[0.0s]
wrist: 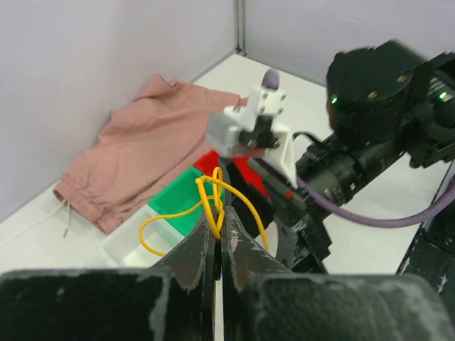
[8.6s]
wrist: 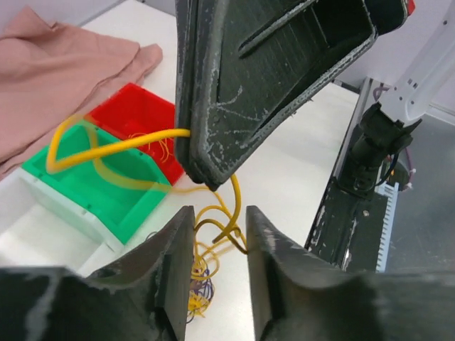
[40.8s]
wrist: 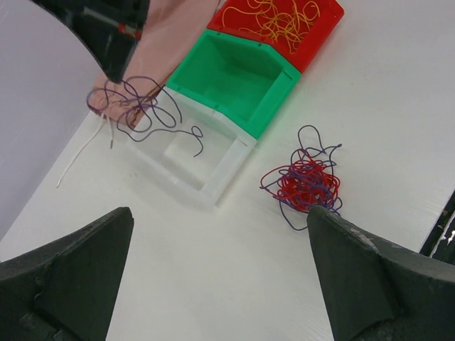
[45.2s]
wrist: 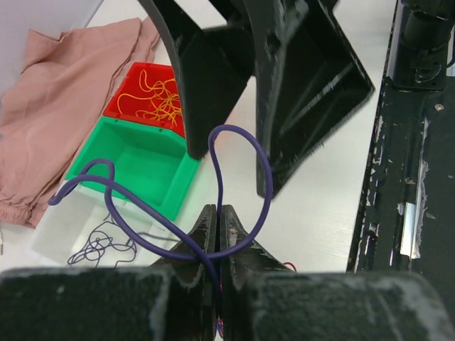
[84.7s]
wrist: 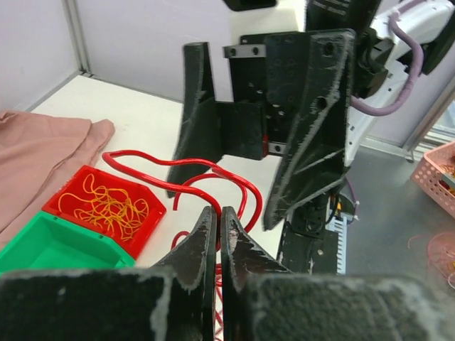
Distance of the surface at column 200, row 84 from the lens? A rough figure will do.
9 in
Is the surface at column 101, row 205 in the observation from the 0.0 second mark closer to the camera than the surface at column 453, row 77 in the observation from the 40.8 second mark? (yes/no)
No
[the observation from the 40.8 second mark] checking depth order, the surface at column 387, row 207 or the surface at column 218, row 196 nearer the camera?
The surface at column 387, row 207
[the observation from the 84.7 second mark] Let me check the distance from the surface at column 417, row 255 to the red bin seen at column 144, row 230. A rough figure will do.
22 in
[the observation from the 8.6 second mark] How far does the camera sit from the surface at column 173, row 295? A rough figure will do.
3 in
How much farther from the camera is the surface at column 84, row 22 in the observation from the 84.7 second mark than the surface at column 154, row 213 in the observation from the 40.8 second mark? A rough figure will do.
14 in
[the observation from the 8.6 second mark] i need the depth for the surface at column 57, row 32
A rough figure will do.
27 in
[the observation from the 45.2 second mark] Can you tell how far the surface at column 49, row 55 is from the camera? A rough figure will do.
27 in
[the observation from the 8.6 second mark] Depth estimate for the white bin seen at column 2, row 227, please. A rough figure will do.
17 in
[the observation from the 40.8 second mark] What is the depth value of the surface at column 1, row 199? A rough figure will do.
26 in
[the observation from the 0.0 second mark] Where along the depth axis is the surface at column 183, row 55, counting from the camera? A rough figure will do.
36 in
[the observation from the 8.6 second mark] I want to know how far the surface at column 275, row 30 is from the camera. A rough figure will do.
4 in
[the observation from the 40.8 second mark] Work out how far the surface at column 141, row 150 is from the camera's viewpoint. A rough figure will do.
19 in
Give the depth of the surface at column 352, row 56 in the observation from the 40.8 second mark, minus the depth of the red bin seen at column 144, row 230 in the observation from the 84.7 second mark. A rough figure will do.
-4 in
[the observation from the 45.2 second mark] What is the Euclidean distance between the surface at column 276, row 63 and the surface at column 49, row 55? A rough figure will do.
29 in
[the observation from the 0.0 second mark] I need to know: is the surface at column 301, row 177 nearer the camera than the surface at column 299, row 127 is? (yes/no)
Yes
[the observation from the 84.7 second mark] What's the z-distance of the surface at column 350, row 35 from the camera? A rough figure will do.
7 in
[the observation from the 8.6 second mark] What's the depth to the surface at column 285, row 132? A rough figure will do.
26 in
